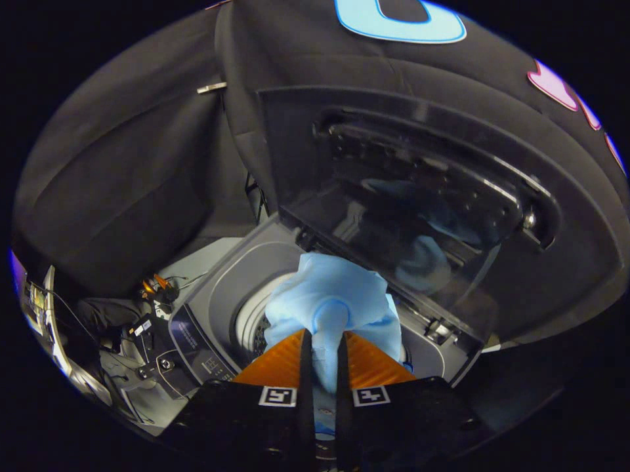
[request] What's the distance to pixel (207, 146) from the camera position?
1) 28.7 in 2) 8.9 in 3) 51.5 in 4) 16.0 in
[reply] 1
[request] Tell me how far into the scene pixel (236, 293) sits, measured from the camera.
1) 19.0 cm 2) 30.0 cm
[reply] 2
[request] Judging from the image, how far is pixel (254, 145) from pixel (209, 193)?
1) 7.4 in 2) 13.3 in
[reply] 2
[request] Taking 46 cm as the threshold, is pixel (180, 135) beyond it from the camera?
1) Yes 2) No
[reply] 1
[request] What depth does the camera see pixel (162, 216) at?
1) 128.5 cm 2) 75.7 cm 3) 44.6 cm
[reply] 2
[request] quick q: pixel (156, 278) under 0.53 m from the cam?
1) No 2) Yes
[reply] 1
